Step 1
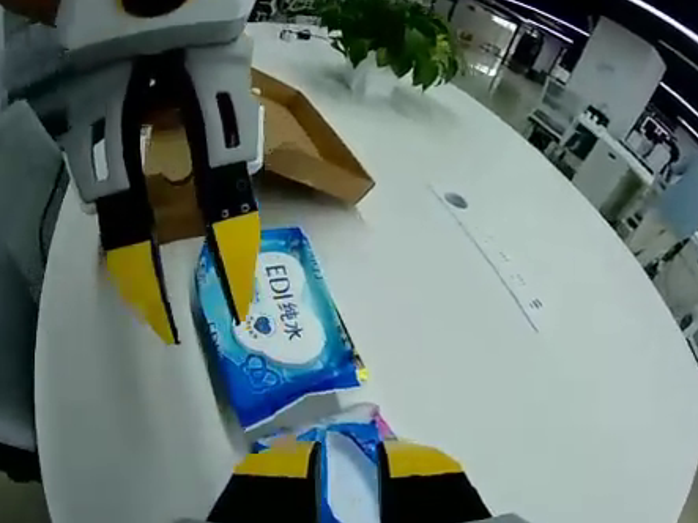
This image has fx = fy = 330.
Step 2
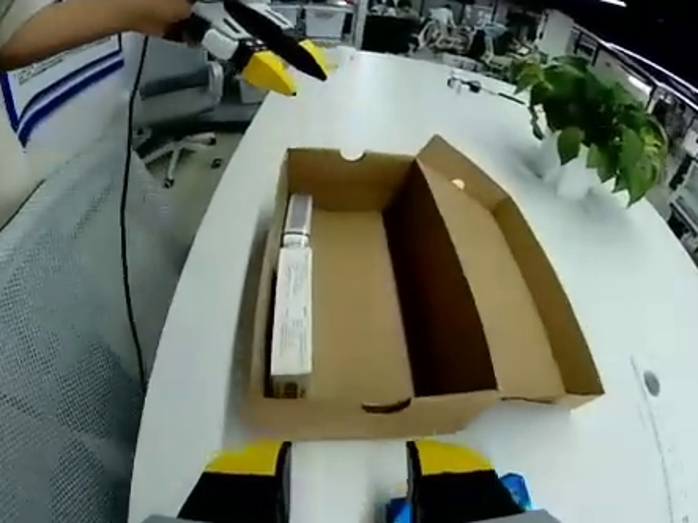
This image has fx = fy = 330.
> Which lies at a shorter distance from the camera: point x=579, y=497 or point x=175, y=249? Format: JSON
{"estimate": "point x=579, y=497"}
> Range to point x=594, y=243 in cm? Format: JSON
{"estimate_cm": 48.3}
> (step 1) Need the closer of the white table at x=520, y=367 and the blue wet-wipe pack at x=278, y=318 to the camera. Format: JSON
{"estimate": "blue wet-wipe pack"}
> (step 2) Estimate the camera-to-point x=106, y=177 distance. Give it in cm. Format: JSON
{"estimate_cm": 25.9}
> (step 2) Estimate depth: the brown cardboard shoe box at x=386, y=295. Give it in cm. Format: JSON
{"estimate_cm": 33.9}
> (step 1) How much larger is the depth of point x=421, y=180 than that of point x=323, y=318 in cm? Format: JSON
{"estimate_cm": 26.6}
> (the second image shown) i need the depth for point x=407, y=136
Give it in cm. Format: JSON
{"estimate_cm": 64.8}
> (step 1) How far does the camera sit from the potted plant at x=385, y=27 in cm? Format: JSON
{"estimate_cm": 60.8}
